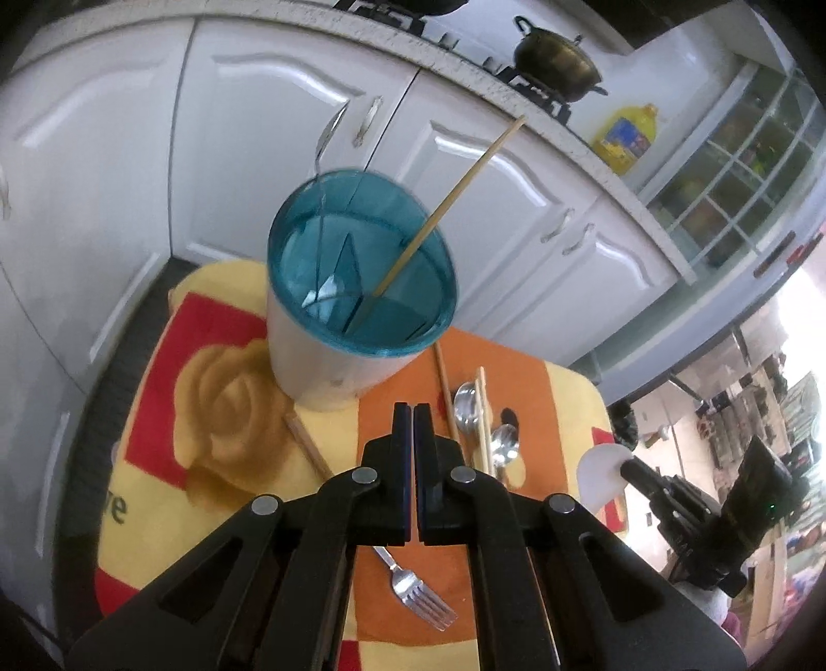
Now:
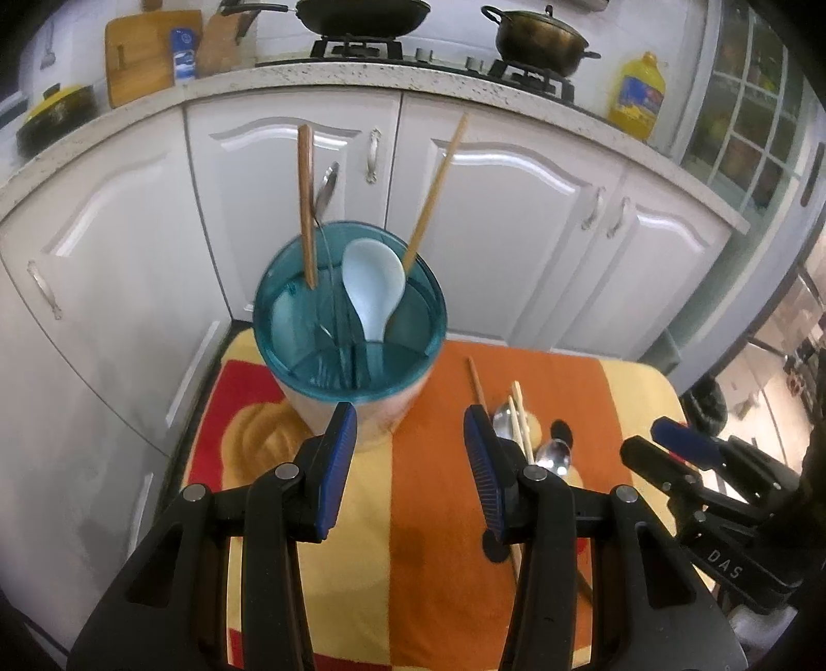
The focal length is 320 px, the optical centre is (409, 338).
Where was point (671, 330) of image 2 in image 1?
[597, 352]
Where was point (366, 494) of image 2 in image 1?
[331, 459]
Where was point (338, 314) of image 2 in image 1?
[338, 264]
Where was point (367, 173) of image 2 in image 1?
[356, 135]
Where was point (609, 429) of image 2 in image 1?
[549, 427]
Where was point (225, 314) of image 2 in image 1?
[166, 249]
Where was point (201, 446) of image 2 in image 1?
[150, 388]
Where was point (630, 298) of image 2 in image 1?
[567, 314]
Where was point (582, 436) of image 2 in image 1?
[526, 427]
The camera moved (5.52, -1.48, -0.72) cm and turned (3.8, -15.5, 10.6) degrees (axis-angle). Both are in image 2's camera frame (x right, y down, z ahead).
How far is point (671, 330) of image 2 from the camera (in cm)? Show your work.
In image 1: (597, 352)
Lens distortion: too large to triangulate
Depth by eye ≈ 79.1 cm
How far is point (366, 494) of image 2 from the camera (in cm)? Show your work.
In image 1: (331, 459)
Lens distortion: too large to triangulate
Depth by eye ≈ 23.1 cm
